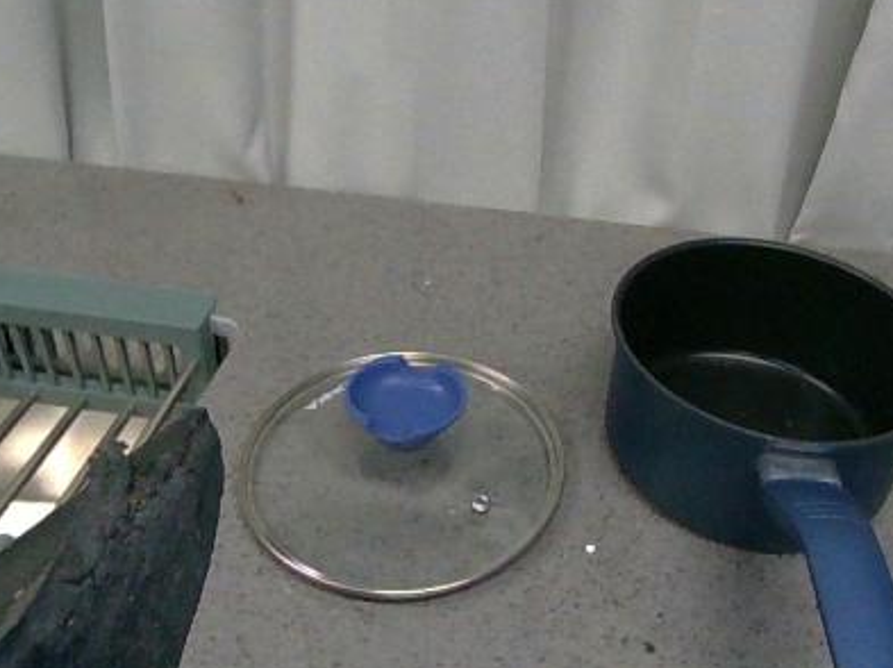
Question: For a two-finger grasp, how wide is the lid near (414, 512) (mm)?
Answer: approx. 165 mm

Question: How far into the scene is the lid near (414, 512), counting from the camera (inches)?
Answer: approx. 17.9 in

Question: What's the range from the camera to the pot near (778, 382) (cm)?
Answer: approx. 55.1 cm

